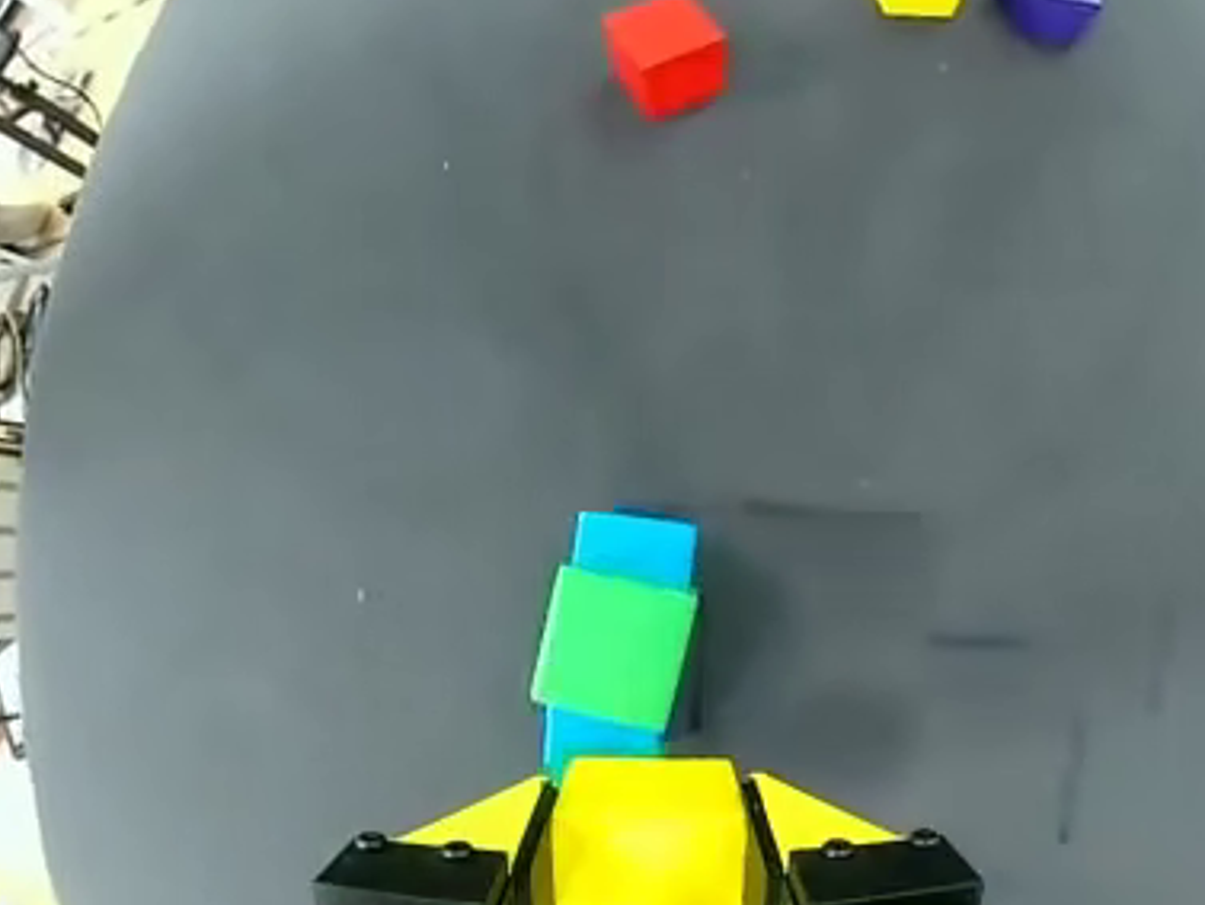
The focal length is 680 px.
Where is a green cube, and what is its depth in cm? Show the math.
Position in the image: (612, 650)
Opposite edges: (546, 632), (683, 662)
Span in the image = √((683 − 546)² + (662 − 632)²) = 140 px
True span ≈ 2.9 cm
Depth = focal length × true span / span in the image = 680 × 2.9 / 140 = 14.1 cm
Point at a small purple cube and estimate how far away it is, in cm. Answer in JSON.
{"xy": [1059, 20], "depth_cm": 17.6}
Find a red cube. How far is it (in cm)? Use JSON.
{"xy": [669, 49], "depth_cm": 16.9}
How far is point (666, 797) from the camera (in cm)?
10.5
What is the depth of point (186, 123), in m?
0.210
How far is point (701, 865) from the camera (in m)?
0.097
